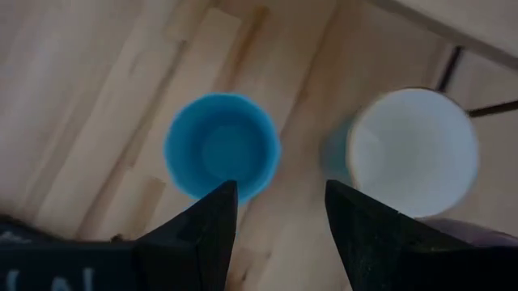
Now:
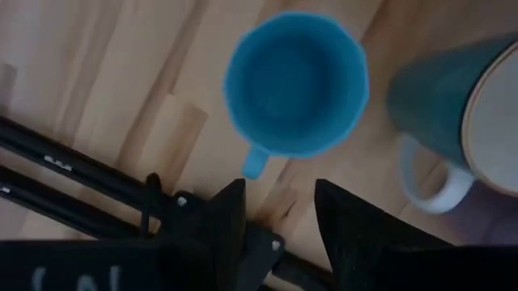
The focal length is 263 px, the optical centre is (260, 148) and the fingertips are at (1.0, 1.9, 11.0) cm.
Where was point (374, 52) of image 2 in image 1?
[301, 124]
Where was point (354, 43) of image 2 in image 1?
[264, 111]
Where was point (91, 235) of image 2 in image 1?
out of view
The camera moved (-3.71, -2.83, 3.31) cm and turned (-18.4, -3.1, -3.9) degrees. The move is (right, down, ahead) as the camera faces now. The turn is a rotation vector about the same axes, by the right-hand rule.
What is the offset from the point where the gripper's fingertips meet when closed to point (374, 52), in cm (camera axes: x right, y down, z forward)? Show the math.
In image 1: (301, 124)
Lens distortion: small
Corrected for the turn = (301, 124) rotated by (18.4, 3.1, 3.9) degrees = (325, 36)
Shift in x = 325 − 374 = -49 px
Pixels from centre = 325 − 260 = 65 px
Depth = (focal length × move right − pixels from centre × move ahead) ÷ shift = (263 × (-3.71) − 65 × 3.31) ÷ (-49) = (-975.73 − 215.15) ÷ (-49) = -1190.88 ÷ (-49) = 24.3 cm
Right of the camera = (x − centre x) × depth ÷ focal length = (374 − 260) × 24.3 ÷ 263 = 10.5 cm
Down from the camera = (y − centre y) × depth ÷ focal length = (52 − 148) × 24.3 ÷ 263 = -8.9 cm
Offset = (right, down, depth) − fingertips = (10.5, -8.9, 24.3) − (1.0, 1.9, 11.0) = (9.5, -10.8, 13.3) cm
Between the fingers? no
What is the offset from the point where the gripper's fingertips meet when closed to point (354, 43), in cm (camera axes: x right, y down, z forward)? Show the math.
In image 1: (264, 111)
Lens distortion: small
Corrected for the turn = (264, 111) rotated by (18.4, 3.1, 3.9) degrees = (285, 18)
Shift in x = 285 − 354 = -69 px
Pixels from centre = 285 − 260 = 25 px
Depth = (focal length × move right − pixels from centre × move ahead) ÷ shift = (263 × (-3.71) − 25 × 3.31) ÷ (-69) = (-975.73 − 82.75) ÷ (-69) = -1058.48 ÷ (-69) = 15.3 cm
Right of the camera = (x − centre x) × depth ÷ focal length = (354 − 260) × 15.3 ÷ 263 = 5.5 cm
Down from the camera = (y − centre y) × depth ÷ focal length = (43 − 148) × 15.3 ÷ 263 = -6.1 cm
Offset = (right, down, depth) − fingertips = (5.5, -6.1, 15.3) − (1.0, 1.9, 11.0) = (4.5, -8.0, 4.3) cm
Between the fingers? no
